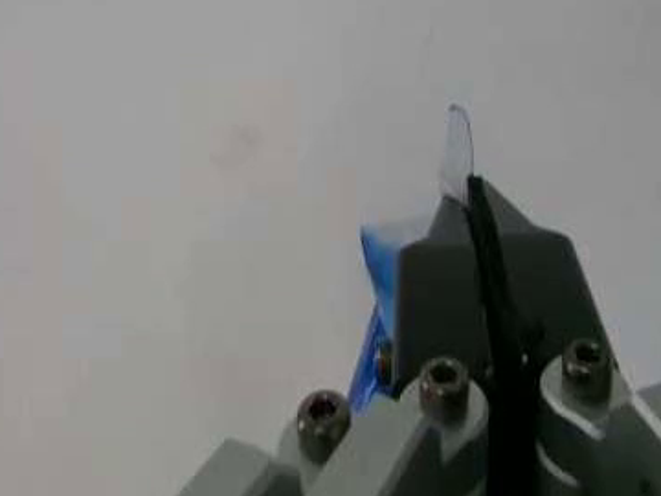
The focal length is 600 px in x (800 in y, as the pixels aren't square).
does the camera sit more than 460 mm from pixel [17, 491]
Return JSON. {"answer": true}
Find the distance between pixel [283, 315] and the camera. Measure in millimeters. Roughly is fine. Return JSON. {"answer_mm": 618}
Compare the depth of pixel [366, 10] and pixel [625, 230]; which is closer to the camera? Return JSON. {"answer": "pixel [625, 230]"}
